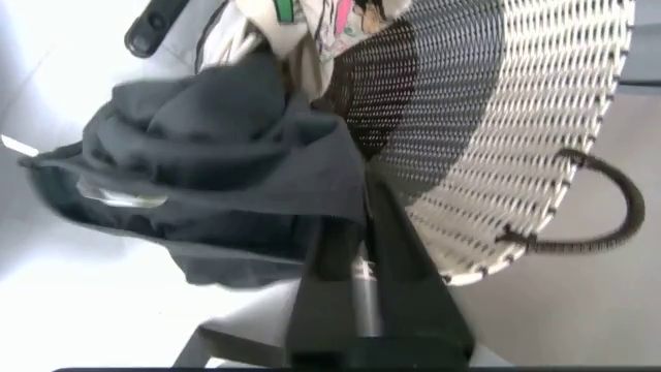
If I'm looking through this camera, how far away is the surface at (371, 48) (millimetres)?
623 millimetres, roughly.
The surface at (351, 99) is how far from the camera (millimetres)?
It's roughly 662 millimetres from the lens.
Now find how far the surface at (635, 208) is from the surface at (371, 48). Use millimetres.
I get 472 millimetres.
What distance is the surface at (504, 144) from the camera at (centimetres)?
It's 42.1 centimetres away.
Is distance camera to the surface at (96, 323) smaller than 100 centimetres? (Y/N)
Y
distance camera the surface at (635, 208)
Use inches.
I'd say 11.6 inches.
